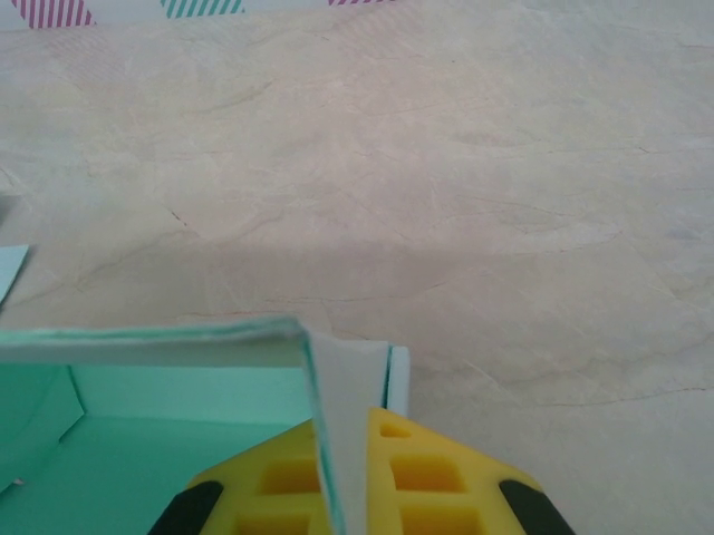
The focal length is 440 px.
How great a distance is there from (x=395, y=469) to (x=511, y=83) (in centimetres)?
29.3

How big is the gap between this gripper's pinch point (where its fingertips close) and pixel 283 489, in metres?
0.03

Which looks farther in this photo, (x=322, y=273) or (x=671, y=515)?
(x=322, y=273)

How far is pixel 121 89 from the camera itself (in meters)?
0.37

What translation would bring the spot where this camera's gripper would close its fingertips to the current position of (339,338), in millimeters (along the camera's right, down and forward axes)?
(-7, -2, 114)

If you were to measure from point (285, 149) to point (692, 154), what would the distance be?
237 millimetres

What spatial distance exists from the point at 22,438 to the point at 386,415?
0.16 metres

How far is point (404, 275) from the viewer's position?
0.22 meters

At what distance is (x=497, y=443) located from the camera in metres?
0.17

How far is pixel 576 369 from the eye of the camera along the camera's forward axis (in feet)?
0.60

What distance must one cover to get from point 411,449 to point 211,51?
0.40m

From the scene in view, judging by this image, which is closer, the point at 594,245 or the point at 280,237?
the point at 594,245

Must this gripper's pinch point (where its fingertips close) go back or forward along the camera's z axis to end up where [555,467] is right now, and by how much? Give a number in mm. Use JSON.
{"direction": "forward", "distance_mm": 70}

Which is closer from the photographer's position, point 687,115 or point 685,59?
point 687,115

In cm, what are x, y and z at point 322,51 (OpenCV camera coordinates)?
(-2.3, -17.7, 35.4)

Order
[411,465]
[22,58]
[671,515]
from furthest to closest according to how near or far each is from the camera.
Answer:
[22,58] → [671,515] → [411,465]

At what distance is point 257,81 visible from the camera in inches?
13.54

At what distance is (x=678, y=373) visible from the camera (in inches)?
6.88

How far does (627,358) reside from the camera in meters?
0.18

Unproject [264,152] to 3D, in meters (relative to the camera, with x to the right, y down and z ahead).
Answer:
(-0.058, -0.078, 0.293)

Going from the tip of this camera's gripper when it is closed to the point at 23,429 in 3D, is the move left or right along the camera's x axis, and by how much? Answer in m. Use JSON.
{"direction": "left", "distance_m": 0.126}

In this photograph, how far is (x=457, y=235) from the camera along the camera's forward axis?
0.23 metres

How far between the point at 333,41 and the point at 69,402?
32.0 centimetres

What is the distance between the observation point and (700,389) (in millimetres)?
170

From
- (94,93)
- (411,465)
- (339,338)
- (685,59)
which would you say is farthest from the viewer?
(94,93)

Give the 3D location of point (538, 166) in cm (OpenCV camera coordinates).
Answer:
(10.6, -5.8, 24.8)

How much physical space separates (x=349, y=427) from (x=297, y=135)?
0.25 metres
